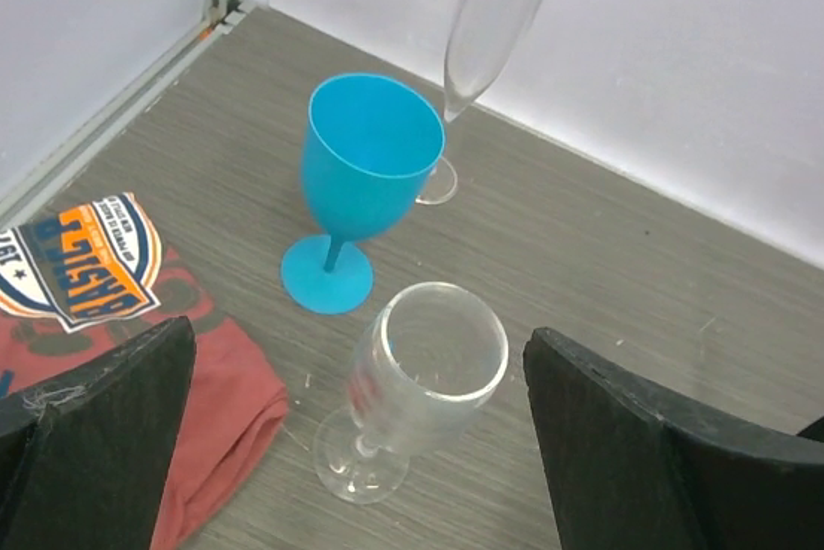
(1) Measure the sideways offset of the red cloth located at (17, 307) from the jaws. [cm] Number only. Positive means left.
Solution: 21.7
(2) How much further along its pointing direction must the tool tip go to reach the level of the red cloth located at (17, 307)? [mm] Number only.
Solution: 129
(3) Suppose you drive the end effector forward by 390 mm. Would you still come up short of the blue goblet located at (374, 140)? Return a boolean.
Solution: false
